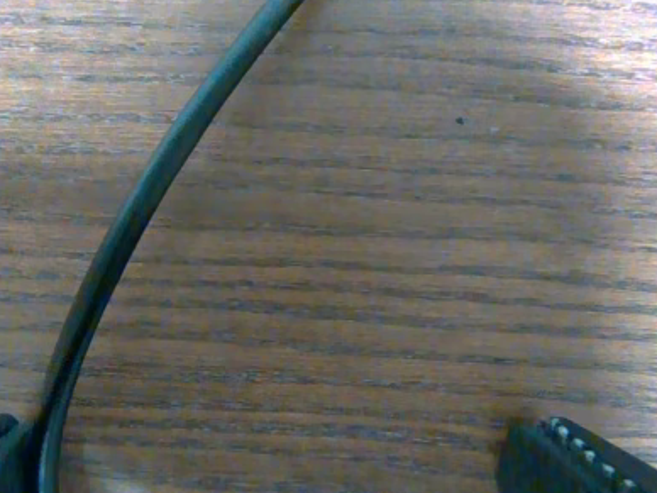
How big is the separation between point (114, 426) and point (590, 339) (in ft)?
0.284

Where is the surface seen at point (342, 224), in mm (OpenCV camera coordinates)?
(2, -4, 99)

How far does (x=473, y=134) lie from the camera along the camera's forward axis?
10.1cm

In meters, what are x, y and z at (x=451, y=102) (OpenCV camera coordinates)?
(0.022, -0.026, 0.101)

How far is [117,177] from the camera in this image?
9.6 cm

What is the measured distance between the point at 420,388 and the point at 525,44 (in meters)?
0.065

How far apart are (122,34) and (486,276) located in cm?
7.9

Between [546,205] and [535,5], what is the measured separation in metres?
0.036

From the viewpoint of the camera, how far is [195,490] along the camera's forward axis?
9.6 cm

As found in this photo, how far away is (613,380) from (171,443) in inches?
3.15

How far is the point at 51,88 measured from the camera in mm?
96

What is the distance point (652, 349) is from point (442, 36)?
68 mm

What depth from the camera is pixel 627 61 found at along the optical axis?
0.104m

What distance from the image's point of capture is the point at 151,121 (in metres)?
0.097

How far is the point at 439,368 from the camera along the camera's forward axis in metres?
0.100

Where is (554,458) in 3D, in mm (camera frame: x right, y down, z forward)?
(35, 33, 89)

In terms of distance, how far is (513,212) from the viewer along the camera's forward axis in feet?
0.333

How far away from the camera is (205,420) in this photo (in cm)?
9.6
